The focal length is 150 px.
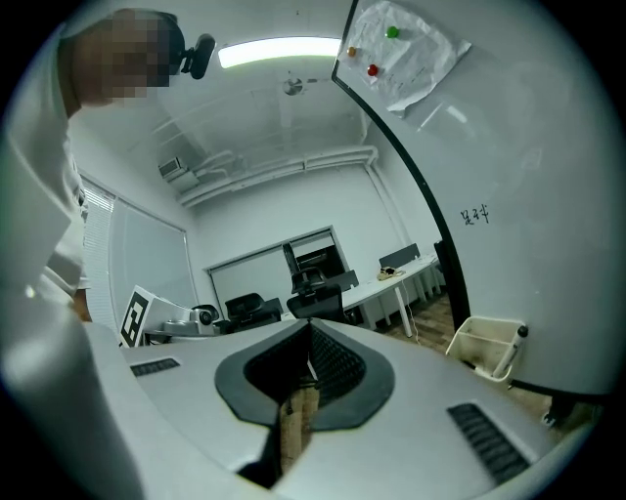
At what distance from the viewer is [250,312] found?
1.09m

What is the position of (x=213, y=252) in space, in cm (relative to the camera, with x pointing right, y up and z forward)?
(-159.1, -6.2, 212.1)

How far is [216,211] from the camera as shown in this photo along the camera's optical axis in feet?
7.25

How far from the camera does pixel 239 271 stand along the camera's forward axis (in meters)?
2.15

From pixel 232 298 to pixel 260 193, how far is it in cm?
175.0

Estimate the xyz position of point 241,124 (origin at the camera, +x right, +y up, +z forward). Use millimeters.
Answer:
(-1071, 1861, 1697)

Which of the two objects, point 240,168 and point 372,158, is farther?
point 372,158

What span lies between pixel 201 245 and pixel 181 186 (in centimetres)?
101.4

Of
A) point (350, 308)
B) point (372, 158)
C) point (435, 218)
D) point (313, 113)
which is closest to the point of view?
point (435, 218)

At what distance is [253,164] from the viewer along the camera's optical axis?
2069 mm

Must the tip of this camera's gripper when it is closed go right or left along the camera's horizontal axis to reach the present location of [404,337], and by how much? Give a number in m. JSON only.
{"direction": "right", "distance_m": 1.151}

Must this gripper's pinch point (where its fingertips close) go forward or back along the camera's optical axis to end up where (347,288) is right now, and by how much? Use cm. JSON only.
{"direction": "forward", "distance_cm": 194.0}

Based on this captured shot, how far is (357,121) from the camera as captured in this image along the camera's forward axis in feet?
7.10

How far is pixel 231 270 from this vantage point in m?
2.14

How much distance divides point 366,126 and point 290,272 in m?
2.77

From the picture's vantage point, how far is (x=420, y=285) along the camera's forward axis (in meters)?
2.09

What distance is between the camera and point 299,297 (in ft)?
4.16

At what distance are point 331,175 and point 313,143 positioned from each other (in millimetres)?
762

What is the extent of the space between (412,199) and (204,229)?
346.5cm

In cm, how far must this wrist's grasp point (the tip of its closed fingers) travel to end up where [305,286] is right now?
116.7

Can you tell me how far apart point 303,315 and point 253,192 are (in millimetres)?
2066

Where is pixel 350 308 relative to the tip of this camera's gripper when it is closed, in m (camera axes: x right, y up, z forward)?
(0.408, -0.578, 1.370)

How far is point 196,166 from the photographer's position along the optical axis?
1733 millimetres

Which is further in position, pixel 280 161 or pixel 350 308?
pixel 280 161

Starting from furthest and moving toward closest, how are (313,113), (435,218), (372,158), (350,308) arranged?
(372,158)
(313,113)
(350,308)
(435,218)

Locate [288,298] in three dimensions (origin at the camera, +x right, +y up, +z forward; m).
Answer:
(-0.370, -0.749, 2.139)

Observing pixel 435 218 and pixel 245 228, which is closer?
pixel 435 218
